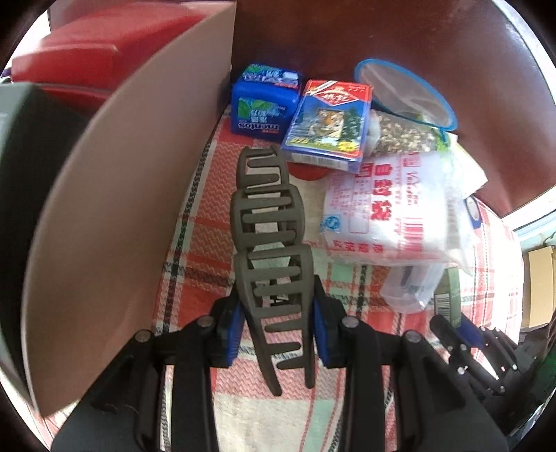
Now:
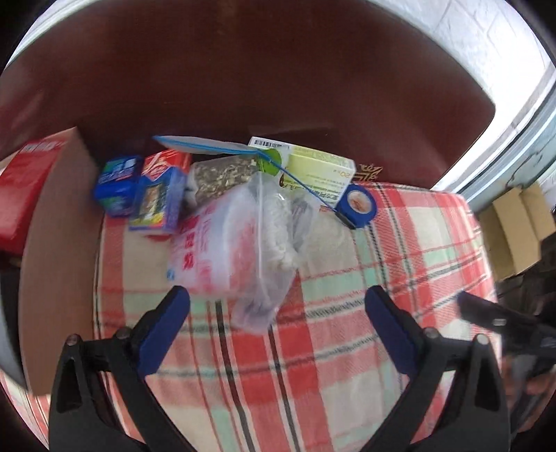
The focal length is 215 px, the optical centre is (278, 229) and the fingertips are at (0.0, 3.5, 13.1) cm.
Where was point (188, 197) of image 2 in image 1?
[368, 141]
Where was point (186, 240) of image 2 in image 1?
[374, 185]
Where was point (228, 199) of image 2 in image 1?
[437, 161]
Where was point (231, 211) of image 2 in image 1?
[446, 174]
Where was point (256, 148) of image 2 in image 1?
[430, 125]
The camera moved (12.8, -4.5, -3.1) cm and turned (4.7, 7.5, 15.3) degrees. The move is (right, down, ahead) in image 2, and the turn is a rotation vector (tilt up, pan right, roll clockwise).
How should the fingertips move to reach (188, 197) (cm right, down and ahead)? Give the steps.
Match in image 1: (368, 141)
Lens distortion: too large to triangulate
Depth ≈ 20.7 cm
Right of the camera ≈ -9.3 cm
Down from the camera ≈ -3.4 cm
Offset = (right, down, depth) - fingertips = (-9.3, -3.4, 20.7) - (0.0, 3.5, 13.1) = (-9.3, -6.9, 7.6) cm
Would closing now pinch that exact spot? no
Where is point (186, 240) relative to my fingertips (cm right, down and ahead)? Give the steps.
Match in image 1: (374, 185)
Lens distortion: too large to triangulate
Depth ≈ 18.5 cm
Right of the camera ≈ -8.5 cm
Down from the camera ≈ 0.9 cm
Offset = (right, down, depth) - fingertips = (-8.5, 0.9, 18.5) - (0.0, 3.5, 13.1) = (-8.5, -2.6, 5.4) cm
Would closing now pinch that exact spot? no
